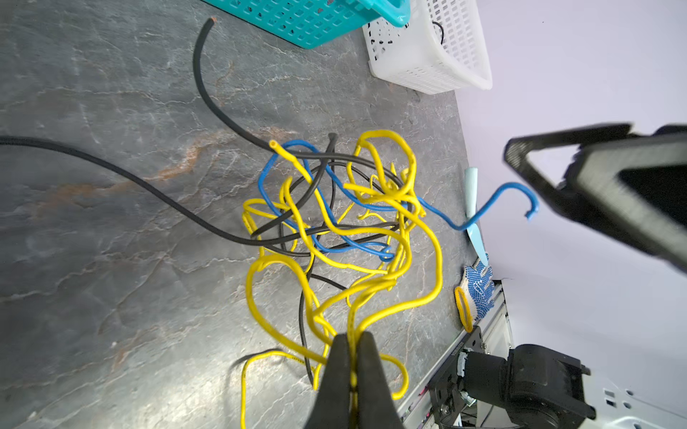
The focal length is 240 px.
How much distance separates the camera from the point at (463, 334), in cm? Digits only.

43.0

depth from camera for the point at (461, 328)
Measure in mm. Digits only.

426

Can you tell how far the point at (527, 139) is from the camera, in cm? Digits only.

15.8

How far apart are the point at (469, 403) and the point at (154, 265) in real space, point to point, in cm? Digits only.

44.5

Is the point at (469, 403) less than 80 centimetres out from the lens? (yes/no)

Yes.

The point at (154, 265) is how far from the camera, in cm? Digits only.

14.9

